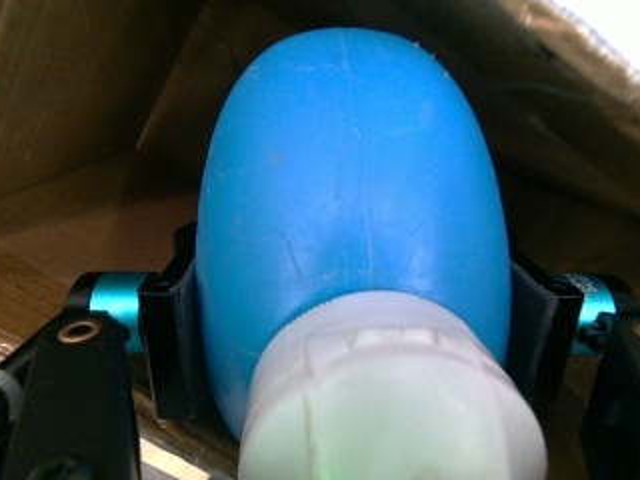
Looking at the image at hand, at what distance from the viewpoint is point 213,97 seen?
0.222 m

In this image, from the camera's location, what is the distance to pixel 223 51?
214 millimetres

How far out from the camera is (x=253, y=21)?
8.25 inches

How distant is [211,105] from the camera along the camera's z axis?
224 mm

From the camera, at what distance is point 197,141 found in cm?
23.0

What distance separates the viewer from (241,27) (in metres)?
0.210
